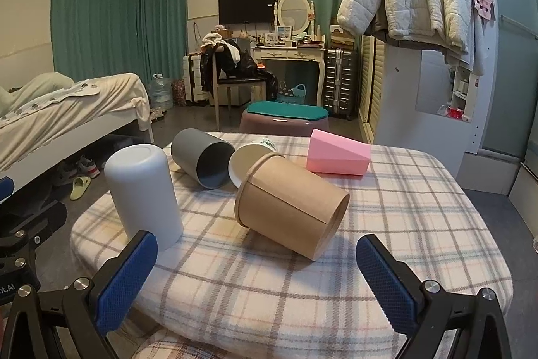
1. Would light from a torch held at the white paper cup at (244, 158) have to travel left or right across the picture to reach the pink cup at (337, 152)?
right
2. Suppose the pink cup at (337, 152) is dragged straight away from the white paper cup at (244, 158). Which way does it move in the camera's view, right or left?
right
